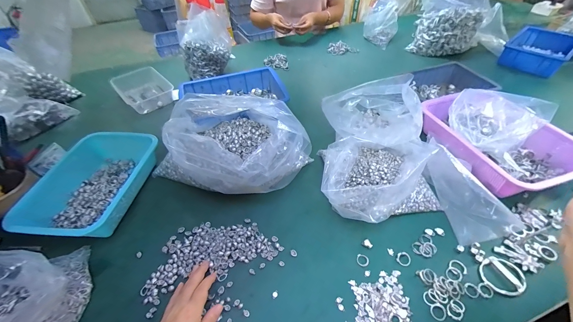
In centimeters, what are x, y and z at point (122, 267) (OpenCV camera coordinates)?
(-31.2, 20.2, 45.9)

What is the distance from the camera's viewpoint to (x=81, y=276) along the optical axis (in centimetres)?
43.8

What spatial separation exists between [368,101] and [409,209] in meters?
0.28

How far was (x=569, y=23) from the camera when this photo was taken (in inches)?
34.76

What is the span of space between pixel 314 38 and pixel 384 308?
108.8 centimetres

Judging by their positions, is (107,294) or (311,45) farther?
(311,45)

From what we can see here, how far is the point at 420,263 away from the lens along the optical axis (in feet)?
1.40

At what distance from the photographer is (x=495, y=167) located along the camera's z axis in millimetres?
489

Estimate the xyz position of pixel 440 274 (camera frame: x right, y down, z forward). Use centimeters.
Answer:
(26.2, 19.4, 40.9)

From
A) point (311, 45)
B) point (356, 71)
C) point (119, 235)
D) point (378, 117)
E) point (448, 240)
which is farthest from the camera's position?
point (311, 45)

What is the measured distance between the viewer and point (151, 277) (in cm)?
43.3

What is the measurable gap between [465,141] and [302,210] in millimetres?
388

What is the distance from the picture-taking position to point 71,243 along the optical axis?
0.48 metres

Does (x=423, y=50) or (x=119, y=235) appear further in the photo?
(x=423, y=50)

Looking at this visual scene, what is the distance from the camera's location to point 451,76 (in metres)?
0.80

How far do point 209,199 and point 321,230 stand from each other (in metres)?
0.26

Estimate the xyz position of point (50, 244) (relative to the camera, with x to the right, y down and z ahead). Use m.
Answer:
(-0.451, 0.159, 0.460)

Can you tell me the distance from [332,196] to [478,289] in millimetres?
275

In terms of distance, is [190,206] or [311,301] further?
[190,206]

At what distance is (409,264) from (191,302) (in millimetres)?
369

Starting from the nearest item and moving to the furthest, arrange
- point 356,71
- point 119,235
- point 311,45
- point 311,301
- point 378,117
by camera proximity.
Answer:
point 311,301 < point 119,235 < point 378,117 < point 356,71 < point 311,45

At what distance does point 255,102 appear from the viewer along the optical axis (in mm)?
523

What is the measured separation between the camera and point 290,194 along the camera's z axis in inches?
21.16
